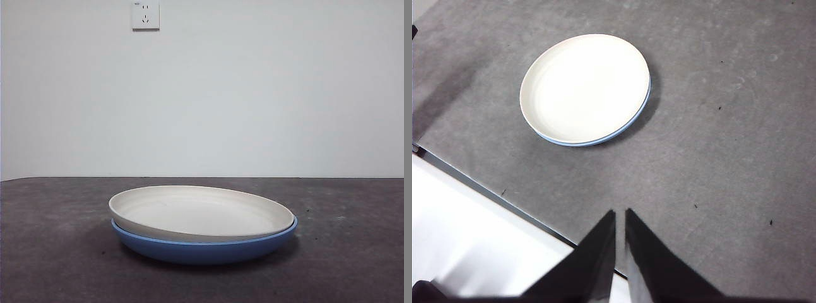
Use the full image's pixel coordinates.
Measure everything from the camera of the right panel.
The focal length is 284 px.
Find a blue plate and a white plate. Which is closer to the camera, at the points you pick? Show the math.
Blue plate: at (623, 128), depth ~ 39.6 cm
White plate: at (584, 88), depth ~ 46.1 cm
Depths: 39.6 < 46.1
Answer: blue plate
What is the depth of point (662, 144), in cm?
39.2
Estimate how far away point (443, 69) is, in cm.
58.3
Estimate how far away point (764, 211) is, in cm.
32.5
